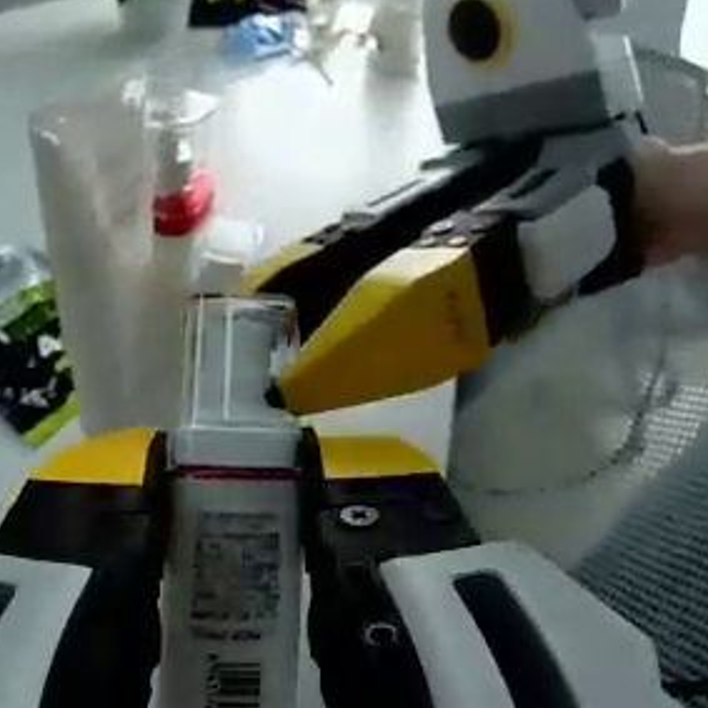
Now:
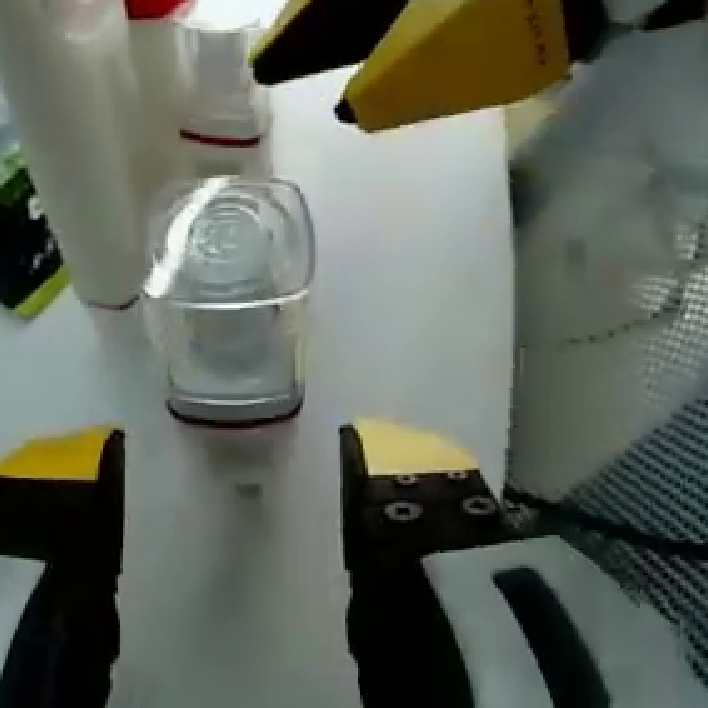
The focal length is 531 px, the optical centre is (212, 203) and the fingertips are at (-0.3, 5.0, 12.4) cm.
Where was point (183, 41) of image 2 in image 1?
[195, 257]
